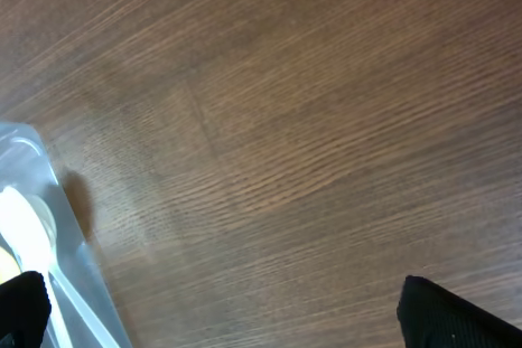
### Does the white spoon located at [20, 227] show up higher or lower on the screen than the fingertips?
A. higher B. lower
A. higher

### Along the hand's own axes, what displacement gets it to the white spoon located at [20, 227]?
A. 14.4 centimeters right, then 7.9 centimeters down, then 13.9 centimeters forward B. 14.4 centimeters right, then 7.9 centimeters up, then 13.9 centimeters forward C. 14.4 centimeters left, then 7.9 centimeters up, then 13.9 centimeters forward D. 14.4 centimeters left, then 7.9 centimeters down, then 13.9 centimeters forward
D. 14.4 centimeters left, then 7.9 centimeters down, then 13.9 centimeters forward

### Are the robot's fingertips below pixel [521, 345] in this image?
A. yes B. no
B. no

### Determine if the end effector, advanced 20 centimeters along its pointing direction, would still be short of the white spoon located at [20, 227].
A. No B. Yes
A. No

